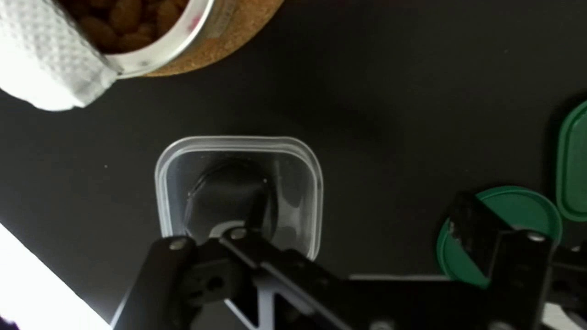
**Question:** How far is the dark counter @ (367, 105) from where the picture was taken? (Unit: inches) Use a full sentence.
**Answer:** The z-distance from the camera to the dark counter @ (367, 105) is 8.1 in.

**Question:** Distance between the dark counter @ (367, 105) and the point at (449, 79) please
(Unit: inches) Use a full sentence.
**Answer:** The dark counter @ (367, 105) and the point at (449, 79) are 2.0 in apart.

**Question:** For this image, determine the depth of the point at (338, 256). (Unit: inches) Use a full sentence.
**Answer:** From the viewpoint of this photo, the point at (338, 256) is 9.6 in away.

